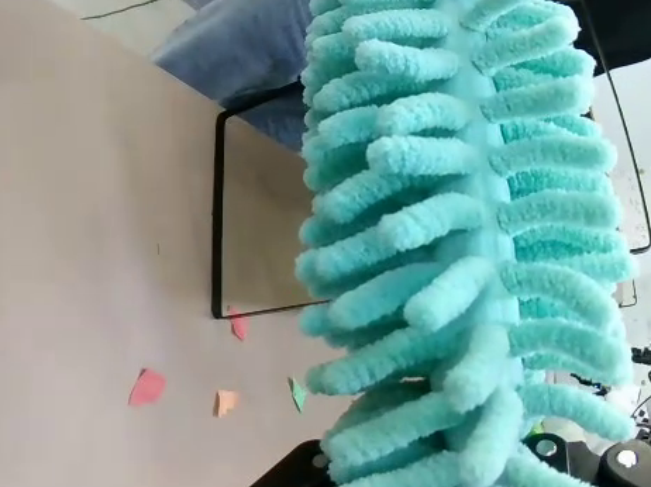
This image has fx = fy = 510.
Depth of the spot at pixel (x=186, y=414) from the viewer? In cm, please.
40.5
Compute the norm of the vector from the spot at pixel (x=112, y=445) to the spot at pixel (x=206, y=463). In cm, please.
10.0
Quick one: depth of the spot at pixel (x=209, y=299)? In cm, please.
45.6
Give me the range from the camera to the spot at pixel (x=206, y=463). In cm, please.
40.8
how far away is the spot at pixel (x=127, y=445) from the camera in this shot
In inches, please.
13.7
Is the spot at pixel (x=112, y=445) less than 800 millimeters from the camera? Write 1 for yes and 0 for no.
1
